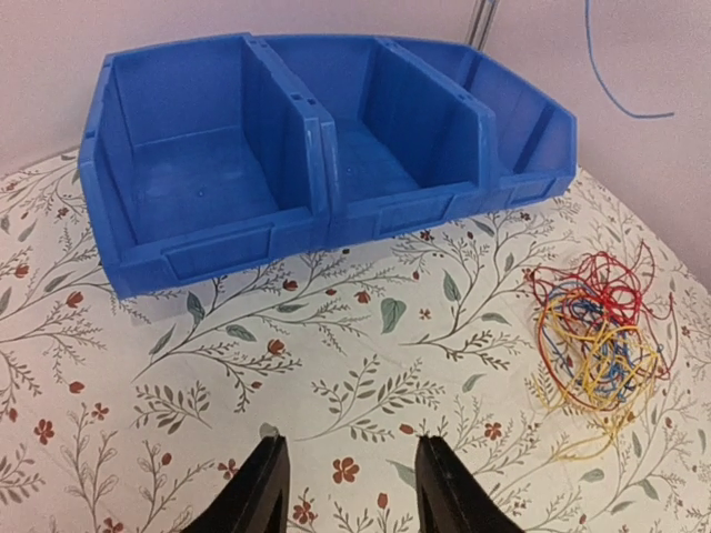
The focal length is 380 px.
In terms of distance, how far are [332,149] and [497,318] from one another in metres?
0.186

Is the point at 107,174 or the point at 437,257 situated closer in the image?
the point at 107,174

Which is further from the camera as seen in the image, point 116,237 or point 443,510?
point 116,237

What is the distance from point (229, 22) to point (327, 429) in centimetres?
46.1

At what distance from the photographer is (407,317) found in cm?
28.2

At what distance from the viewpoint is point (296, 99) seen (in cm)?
24.7

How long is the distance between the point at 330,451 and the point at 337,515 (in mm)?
40

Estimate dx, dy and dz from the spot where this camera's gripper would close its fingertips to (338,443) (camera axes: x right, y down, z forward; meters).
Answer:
(-0.009, 0.059, 0.118)

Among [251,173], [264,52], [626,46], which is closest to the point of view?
[264,52]

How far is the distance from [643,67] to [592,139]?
0.157 m

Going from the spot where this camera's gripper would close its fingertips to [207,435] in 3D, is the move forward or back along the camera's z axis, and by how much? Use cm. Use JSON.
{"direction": "forward", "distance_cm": 10.7}

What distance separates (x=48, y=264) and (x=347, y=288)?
0.850 ft

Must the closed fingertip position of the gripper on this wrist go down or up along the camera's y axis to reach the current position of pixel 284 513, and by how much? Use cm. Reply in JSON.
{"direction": "down", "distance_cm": 1.7}

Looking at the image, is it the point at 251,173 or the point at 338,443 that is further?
the point at 251,173

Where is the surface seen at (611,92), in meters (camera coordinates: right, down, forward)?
(0.415, -0.270, 0.467)

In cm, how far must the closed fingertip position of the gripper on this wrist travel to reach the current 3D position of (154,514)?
16.0

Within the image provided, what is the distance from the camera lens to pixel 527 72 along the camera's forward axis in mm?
584

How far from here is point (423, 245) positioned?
0.334 m

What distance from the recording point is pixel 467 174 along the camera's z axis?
0.319 meters

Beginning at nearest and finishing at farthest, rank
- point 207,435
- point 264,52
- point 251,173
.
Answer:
point 207,435
point 264,52
point 251,173

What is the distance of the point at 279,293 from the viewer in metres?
0.277

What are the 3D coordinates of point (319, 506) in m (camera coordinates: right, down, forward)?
(-0.019, 0.140, 0.185)

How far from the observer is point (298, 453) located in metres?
0.204

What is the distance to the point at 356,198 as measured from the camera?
0.358m

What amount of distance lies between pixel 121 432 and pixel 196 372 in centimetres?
6.5

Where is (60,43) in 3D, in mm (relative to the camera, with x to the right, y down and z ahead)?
(-321, -240, 283)

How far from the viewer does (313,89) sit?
0.411m
